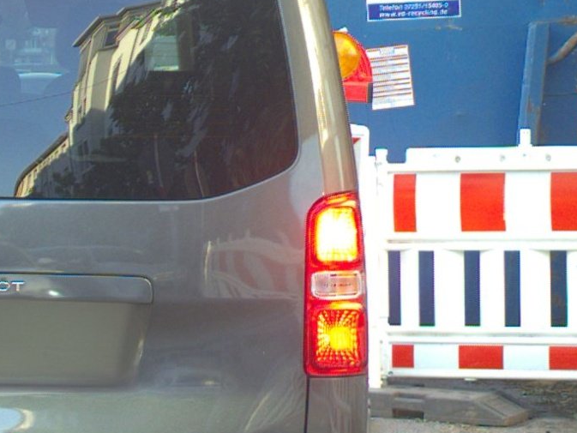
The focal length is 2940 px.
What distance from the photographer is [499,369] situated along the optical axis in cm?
1251

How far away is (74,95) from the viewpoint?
6320 mm

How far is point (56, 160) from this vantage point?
20.9 feet

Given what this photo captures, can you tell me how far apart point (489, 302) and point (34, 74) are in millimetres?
7771

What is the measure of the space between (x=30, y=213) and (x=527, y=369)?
6377mm

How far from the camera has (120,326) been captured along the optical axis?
20.8ft

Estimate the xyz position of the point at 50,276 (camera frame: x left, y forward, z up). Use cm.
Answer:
(51, 630, -13)

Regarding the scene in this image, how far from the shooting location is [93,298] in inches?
250

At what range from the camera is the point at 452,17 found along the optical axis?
543 inches

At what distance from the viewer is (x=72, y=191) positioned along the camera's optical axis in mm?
6265

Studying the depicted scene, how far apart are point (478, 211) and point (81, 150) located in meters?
6.18

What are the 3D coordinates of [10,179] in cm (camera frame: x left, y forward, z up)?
(60, 636, 8)

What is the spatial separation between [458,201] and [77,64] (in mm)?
6271

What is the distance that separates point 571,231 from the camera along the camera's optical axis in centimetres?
1245

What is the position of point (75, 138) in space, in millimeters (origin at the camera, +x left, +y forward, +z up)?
(462, 6393, 169)

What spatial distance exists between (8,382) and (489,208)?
6.36m

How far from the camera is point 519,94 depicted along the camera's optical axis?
1385 centimetres
